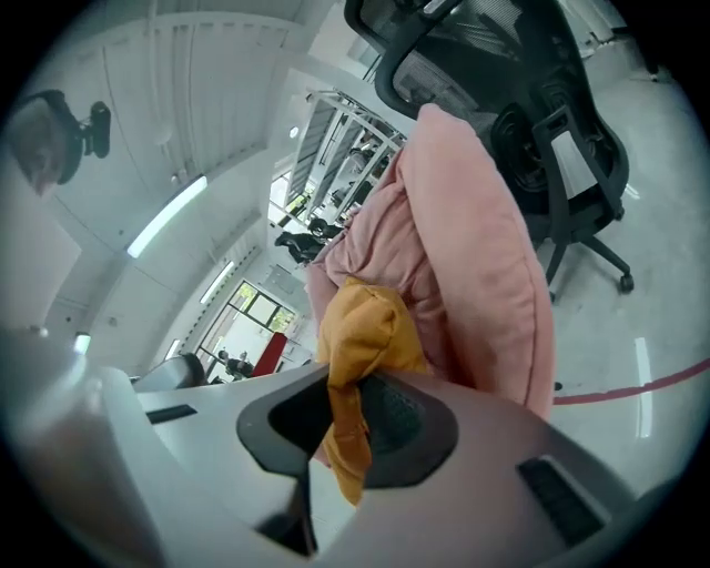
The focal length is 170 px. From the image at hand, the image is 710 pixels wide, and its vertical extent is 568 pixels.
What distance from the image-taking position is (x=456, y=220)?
0.133 meters

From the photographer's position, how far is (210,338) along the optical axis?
3821 mm

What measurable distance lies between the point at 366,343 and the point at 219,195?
338.6cm

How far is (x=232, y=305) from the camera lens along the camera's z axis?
4.288 meters

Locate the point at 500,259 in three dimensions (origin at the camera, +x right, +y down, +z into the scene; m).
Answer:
(0.104, -0.015, 0.097)

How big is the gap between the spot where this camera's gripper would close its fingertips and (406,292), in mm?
238

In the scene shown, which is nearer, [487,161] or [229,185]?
[487,161]

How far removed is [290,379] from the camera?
2.90 inches

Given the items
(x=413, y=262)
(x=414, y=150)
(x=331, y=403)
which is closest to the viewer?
(x=331, y=403)

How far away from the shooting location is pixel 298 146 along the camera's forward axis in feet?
5.559

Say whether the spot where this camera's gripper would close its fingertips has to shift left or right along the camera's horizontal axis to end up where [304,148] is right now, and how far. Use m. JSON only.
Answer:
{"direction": "left", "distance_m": 0.644}

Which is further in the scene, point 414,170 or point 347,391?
point 414,170

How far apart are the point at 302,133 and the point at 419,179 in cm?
222.0

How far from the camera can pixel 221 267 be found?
3343 millimetres

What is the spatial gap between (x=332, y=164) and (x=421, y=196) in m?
2.182

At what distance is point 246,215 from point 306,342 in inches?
143.67

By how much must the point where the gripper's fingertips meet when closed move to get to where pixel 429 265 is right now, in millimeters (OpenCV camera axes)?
(133, -78, 162)

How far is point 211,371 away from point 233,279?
2829mm

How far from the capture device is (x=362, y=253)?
36.6 cm

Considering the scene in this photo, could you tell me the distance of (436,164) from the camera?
0.138m

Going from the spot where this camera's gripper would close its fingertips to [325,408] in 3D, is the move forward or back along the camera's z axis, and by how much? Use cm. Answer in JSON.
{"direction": "back", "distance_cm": 2.2}

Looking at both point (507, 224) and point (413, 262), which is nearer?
point (507, 224)

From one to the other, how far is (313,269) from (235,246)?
409.1 cm

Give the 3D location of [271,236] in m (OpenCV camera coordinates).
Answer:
(-2.669, -1.389, 4.939)

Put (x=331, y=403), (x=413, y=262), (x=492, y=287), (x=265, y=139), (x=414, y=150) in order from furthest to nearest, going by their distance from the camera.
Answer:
(x=265, y=139) > (x=413, y=262) > (x=414, y=150) > (x=492, y=287) > (x=331, y=403)

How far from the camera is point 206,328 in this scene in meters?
3.740

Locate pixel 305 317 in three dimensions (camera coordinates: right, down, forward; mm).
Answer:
(-1491, 1135, 4891)
